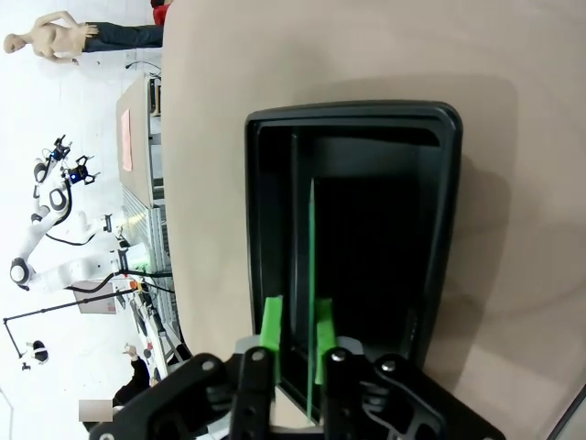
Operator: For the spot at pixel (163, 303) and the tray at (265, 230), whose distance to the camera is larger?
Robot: The spot at pixel (163, 303).
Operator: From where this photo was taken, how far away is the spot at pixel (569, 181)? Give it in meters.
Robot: Roughly 0.086 m.
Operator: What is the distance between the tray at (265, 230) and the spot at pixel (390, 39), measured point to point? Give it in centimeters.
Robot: Roughly 13.7 cm.
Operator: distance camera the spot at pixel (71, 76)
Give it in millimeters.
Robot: Roughly 2134 mm.
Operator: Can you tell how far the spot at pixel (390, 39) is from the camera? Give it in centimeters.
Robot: Roughly 13.6 cm.
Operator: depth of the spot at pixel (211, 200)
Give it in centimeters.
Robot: Roughly 34.2 cm.
